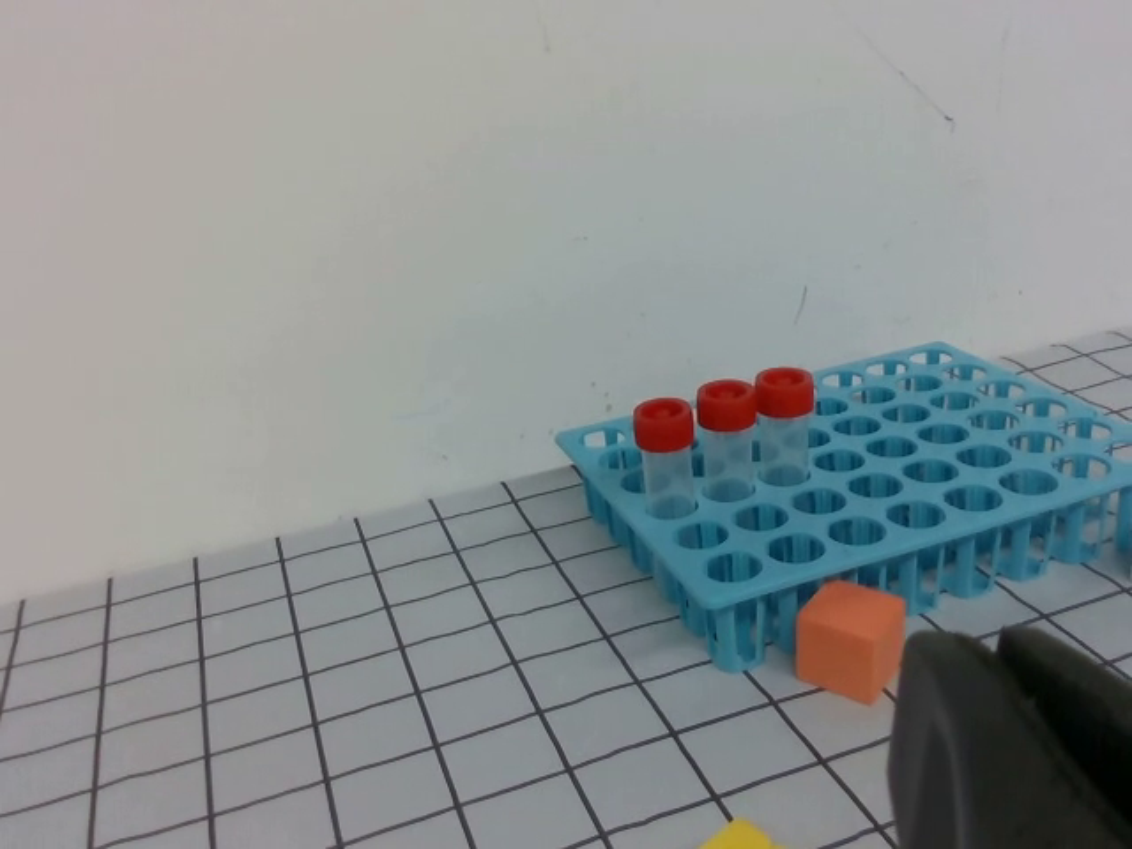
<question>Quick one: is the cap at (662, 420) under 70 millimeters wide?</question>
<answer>Yes</answer>
